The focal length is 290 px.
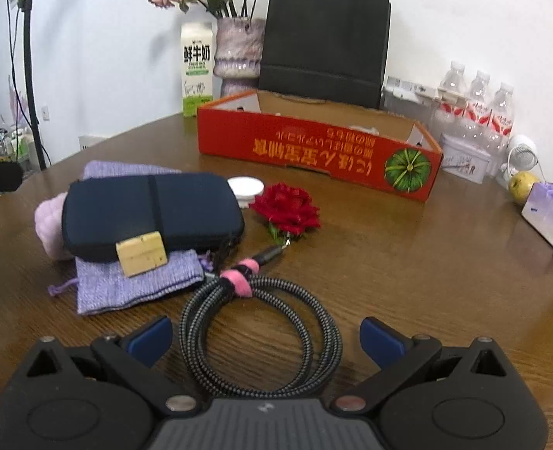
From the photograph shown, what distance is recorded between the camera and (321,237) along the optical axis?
248mm

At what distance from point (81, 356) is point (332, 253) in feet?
0.642

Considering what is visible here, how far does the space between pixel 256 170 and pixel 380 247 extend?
0.188m

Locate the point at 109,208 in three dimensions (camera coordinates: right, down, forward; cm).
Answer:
(-11.6, -1.4, 17.7)

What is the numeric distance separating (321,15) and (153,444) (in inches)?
24.52

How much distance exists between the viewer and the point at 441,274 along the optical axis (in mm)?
220

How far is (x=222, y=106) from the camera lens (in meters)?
0.419

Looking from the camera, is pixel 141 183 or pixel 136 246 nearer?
pixel 136 246

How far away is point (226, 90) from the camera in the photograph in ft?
1.987

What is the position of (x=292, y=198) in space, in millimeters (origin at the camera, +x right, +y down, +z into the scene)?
(13, -22, 240)

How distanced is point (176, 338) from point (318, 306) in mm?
84

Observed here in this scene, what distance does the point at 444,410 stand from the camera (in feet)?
0.147

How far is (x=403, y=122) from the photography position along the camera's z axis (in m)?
0.482

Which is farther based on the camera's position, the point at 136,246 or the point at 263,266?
the point at 263,266

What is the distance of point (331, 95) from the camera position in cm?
52.3

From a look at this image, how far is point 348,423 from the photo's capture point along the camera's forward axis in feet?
0.151

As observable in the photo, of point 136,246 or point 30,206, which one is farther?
point 30,206

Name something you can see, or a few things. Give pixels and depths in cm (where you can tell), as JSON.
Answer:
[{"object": "red fabric rose", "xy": [287, 209], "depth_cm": 23.4}, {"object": "coiled braided black cable", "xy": [263, 343]}]
